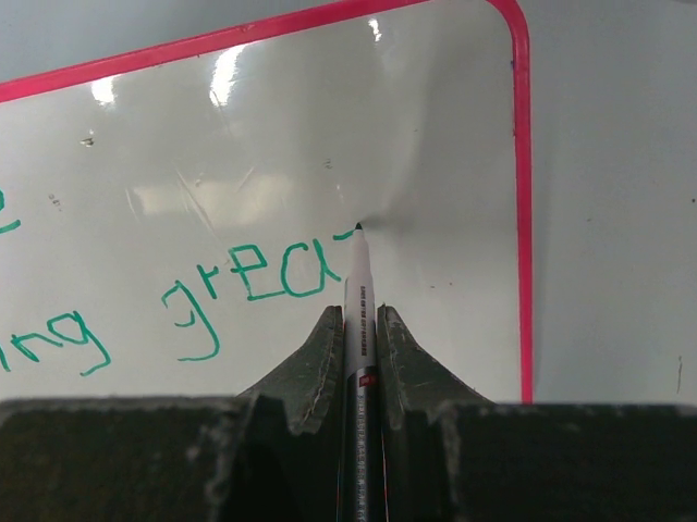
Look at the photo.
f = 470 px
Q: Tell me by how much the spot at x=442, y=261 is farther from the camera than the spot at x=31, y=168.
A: It's 3.6 cm deeper.
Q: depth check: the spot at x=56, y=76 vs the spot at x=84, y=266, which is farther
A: It would be the spot at x=84, y=266.
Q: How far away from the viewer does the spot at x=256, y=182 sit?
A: Looks like 18.4 cm.
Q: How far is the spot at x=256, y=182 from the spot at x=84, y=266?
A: About 8.3 cm apart.
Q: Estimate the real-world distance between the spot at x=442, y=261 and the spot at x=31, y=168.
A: Around 16.7 cm.
